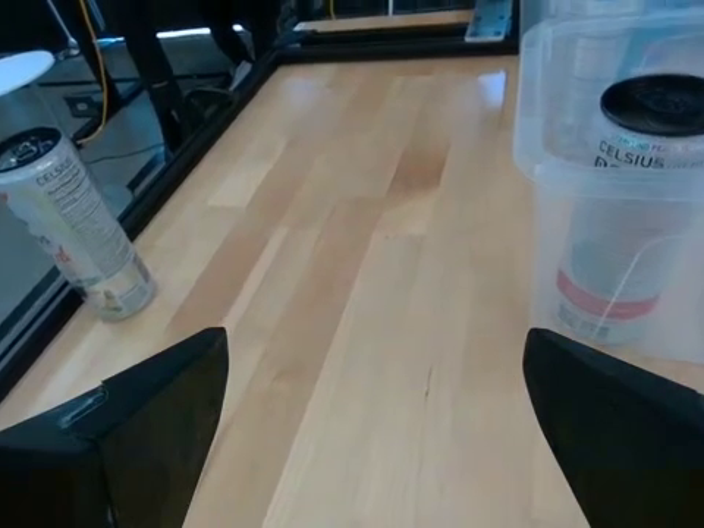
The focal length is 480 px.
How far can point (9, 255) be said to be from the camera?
1.95 meters

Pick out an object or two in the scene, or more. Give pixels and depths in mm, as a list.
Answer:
- dark-topped can (65,220): 316 mm

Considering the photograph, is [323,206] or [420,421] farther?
[323,206]

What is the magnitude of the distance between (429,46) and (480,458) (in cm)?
56.8

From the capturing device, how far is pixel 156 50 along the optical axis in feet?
6.67

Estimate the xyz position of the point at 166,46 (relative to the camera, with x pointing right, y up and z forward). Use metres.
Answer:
(-1.379, 1.616, 3.426)

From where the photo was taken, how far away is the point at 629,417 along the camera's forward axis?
0.07 metres

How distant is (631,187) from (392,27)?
61.7 centimetres

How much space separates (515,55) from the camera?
2.085 ft

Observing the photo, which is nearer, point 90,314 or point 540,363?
point 540,363

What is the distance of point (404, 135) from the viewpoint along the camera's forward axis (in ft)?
1.77

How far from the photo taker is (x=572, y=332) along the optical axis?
12.95 inches

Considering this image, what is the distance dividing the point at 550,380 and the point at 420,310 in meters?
0.27

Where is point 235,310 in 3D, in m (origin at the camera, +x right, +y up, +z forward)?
(-0.097, -0.038, 0.386)

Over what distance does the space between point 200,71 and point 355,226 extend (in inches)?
116.87

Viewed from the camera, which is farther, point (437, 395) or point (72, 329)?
point (72, 329)

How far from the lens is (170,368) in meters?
0.08

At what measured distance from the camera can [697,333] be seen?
314 millimetres
